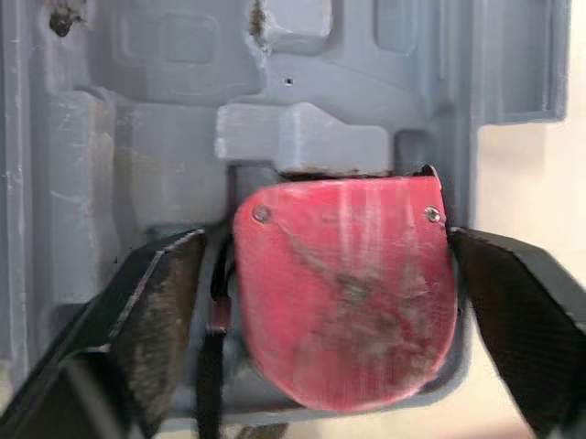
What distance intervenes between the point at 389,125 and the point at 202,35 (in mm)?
57

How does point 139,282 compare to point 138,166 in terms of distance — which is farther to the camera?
point 138,166

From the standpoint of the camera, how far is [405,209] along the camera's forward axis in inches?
3.66

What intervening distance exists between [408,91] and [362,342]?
72 mm

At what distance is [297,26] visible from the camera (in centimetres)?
9.5

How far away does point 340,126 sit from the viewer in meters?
0.097

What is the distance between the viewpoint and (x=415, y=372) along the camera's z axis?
89mm

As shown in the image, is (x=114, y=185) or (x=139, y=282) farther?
(x=114, y=185)

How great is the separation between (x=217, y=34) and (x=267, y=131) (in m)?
0.029

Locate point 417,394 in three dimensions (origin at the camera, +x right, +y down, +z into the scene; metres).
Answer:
(0.034, 0.049, 0.100)

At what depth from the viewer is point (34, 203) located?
7.9 cm

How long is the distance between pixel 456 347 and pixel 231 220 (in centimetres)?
7.4

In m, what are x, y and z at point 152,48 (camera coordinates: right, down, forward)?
(-0.037, -0.044, 0.092)

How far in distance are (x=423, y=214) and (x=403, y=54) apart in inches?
1.90

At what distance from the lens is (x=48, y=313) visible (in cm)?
8.2

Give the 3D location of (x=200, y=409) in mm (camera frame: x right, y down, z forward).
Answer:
(-22, 45, 84)

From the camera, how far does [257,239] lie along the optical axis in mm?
85

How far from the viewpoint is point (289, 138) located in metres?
0.096

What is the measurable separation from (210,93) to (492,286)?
0.085 m

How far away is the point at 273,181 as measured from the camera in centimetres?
10.0
